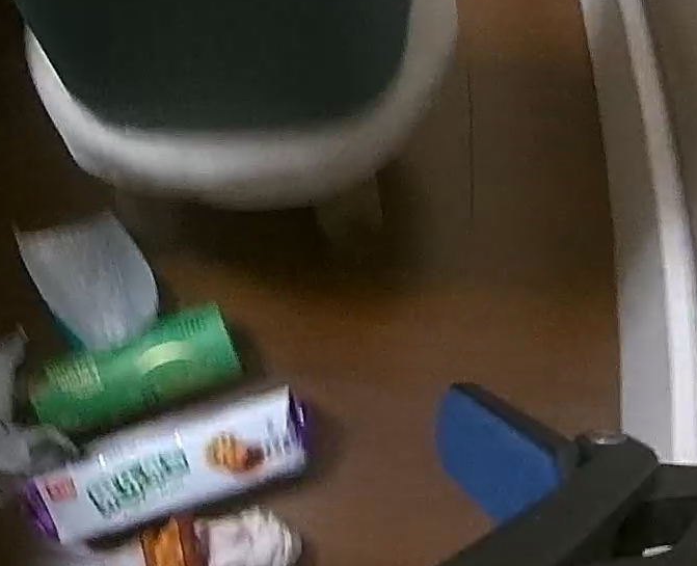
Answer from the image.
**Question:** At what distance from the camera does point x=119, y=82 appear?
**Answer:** 372 mm.

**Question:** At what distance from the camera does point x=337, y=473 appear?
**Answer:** 528 mm.

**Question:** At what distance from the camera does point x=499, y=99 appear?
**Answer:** 647 mm.

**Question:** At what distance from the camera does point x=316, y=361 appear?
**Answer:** 561 mm.

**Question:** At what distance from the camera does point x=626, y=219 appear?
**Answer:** 564 mm.

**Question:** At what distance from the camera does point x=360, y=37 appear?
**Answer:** 345 mm.

